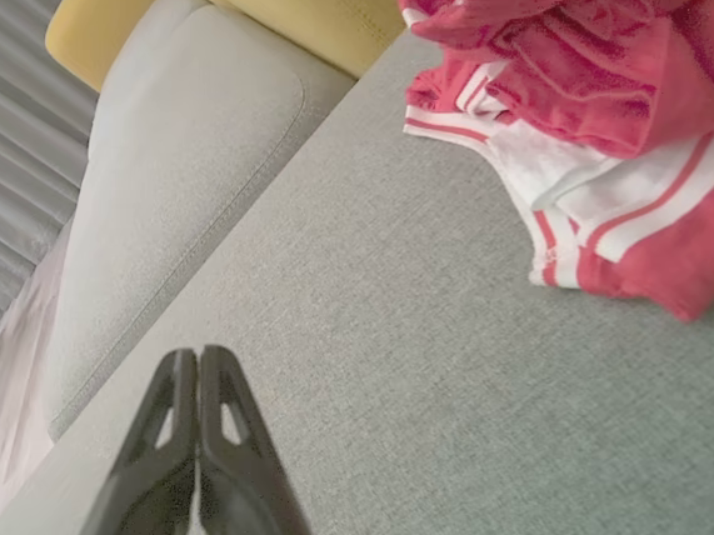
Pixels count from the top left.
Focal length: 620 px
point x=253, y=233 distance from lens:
42 centimeters
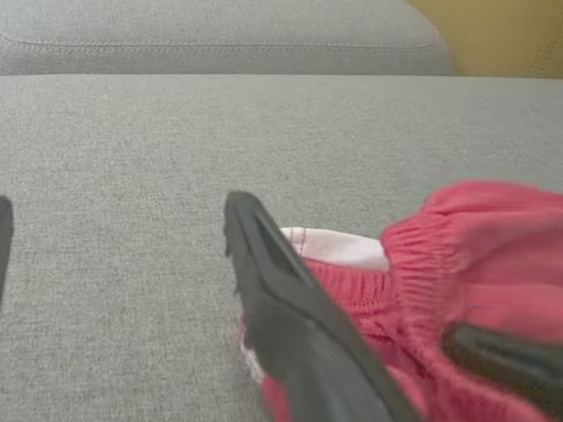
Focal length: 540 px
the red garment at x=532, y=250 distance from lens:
22 centimeters
